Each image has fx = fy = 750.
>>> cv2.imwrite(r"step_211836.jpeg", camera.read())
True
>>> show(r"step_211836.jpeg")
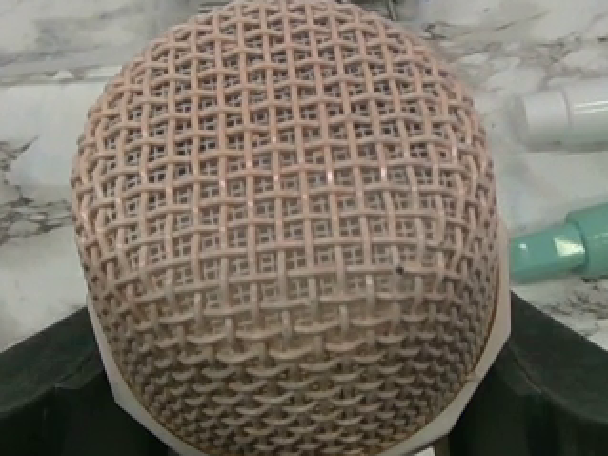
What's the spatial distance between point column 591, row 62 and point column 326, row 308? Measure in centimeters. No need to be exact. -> 36
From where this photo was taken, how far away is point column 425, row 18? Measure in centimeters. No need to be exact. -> 40
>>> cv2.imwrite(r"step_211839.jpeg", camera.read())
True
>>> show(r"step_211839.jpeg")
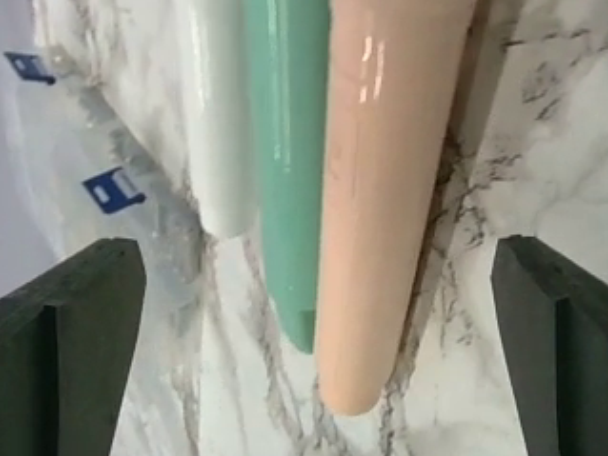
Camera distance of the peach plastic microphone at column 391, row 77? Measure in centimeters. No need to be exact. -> 19
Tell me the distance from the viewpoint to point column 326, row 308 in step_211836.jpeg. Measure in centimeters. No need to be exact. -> 7
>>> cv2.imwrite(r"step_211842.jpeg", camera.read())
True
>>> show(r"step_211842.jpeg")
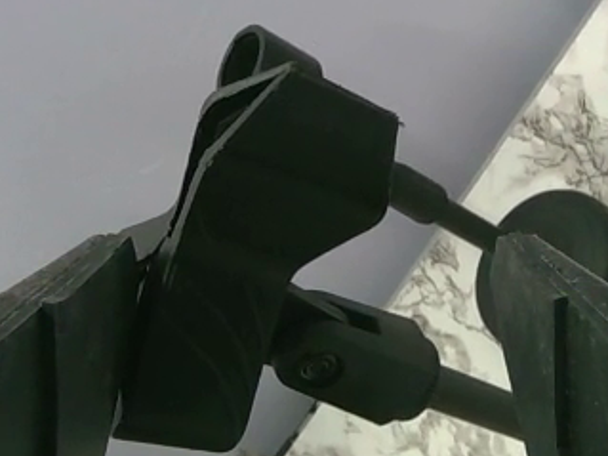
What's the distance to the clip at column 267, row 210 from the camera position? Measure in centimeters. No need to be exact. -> 14
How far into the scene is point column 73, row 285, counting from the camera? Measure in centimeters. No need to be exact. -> 12
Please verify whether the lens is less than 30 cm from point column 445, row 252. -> No
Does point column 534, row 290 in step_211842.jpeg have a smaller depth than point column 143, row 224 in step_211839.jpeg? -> Yes
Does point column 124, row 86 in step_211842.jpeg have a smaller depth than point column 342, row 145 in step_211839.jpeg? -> No
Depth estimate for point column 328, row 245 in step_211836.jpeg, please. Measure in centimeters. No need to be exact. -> 7
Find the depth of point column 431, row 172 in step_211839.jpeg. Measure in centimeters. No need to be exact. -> 21
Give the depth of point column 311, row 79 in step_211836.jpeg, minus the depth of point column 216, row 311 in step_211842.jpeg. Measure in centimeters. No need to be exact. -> -7
